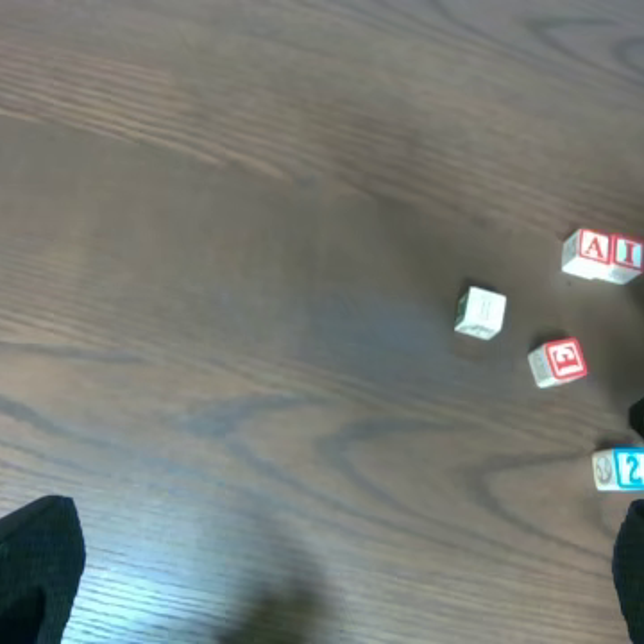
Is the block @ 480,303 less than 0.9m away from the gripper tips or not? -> yes
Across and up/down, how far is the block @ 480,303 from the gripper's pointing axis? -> 0.107m right, 0.116m down
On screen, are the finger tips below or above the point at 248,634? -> above
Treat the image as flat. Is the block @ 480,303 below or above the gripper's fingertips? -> above
